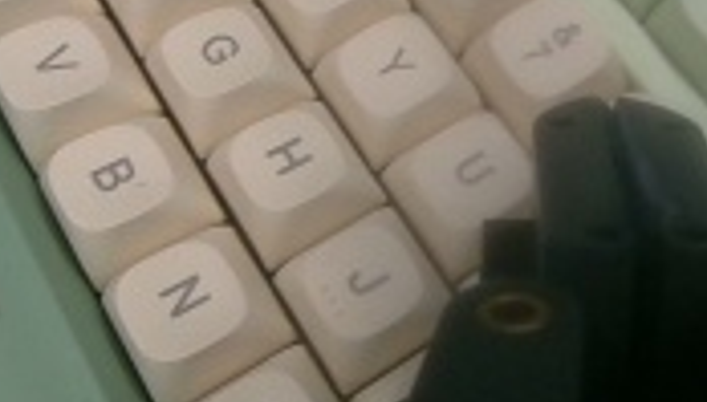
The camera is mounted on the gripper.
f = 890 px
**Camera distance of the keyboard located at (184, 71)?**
It's about 123 mm away.

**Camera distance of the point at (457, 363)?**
It's about 68 mm away.

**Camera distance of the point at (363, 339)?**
It's about 107 mm away.

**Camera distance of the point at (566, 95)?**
It's about 116 mm away.

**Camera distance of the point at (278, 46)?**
It's about 126 mm away.

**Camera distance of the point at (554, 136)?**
It's about 99 mm away.

